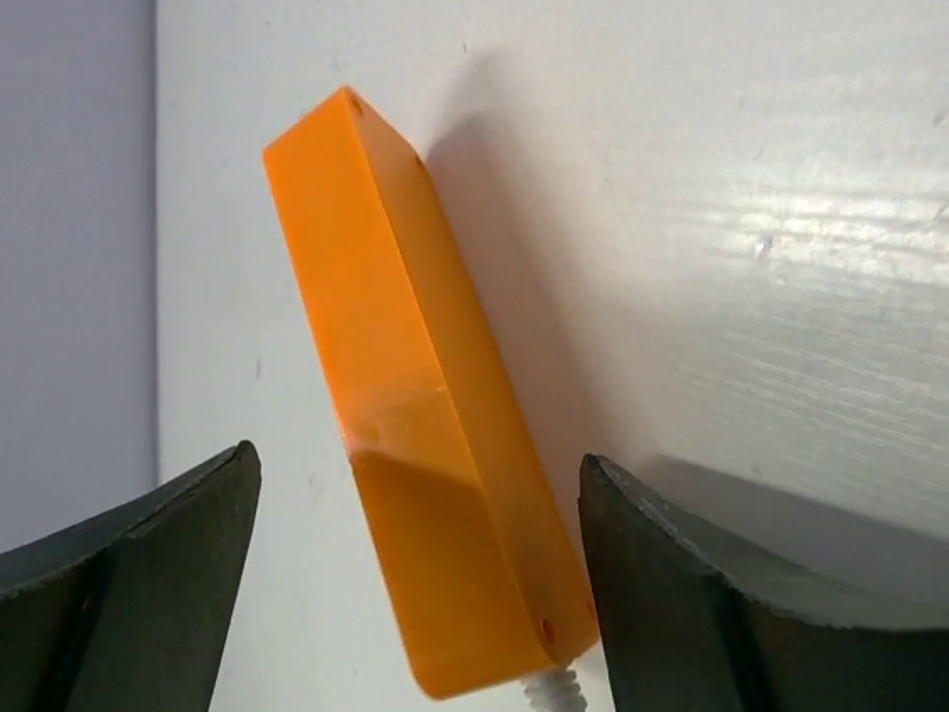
Operator: how long the orange block at (x=482, y=569) is? Tell me briefly.
Robot: The physical length of the orange block at (x=482, y=569) comes to roughly 15.2 cm.
Operator: Where along the depth axis is the orange block at (x=482, y=569), counting from the camera? Tell me briefly.
Robot: From the lens, the orange block at (x=482, y=569) is about 14.7 cm away.
